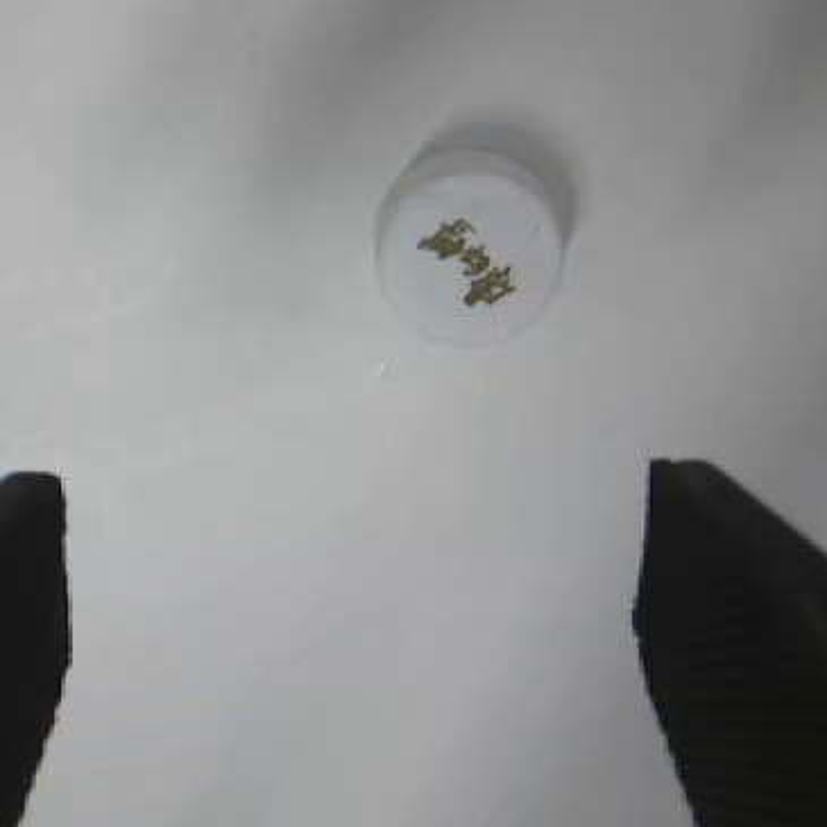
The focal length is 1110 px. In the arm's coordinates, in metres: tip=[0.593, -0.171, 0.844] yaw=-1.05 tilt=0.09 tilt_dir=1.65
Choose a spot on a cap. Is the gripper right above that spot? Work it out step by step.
Cap: at (472, 248)
Spot straight below the gripper: (381, 328)
Error right in the image ≈ 0.014 m
Error up in the image ≈ 0.018 m
Image right, in the arm's axes = (cos(yaw), sin(yaw)) = (cos(-1.05), sin(-1.05)) = (0.498, -0.867)
Image up, in the arm's axes = (-sin(yaw), cos(yaw)) = (0.867, 0.498)
Move = error right × image right + error up × image up = 0.014 × (0.498, -0.867) + 0.018 × (0.867, 0.498) = (0.023, -0.003) m
New position = tip + move = (0.593, -0.171) + (0.023, -0.003) = (0.616, -0.174) m
Length of the move = √(0.023² + (-0.003)²) = 0.023 m
Lined up (within 0.02 m)? 0.023 ≥ 0.02, so no
